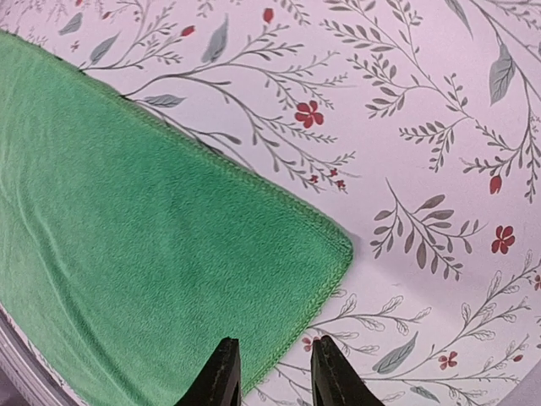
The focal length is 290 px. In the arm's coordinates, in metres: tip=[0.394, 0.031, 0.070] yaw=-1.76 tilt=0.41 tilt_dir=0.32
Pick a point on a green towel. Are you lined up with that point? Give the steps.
Green towel: pixel (147, 249)
Where the gripper would land: (297, 288)
Gap right in the picture ≈ -0.094 m
Gap up in the picture ≈ 0.017 m
Picture right, in the arm's axes = (cos(yaw), sin(yaw)) = (cos(-1.76), sin(-1.76)) = (-0.188, -0.982)
Picture up, in the arm's axes = (-sin(yaw), cos(yaw)) = (0.982, -0.188)
Move = gap right × picture right + gap up × picture up = -0.094 × (-0.188, -0.982) + 0.017 × (0.982, -0.188) = (0.034, 0.089) m
Target = tip + move = (0.394, 0.031) + (0.034, 0.089) = (0.428, 0.120) m
Length of the move = √(0.034² + 0.089²) = 0.095 m
Lined up (within 0.02 m)? 0.095 ≥ 0.02, so no
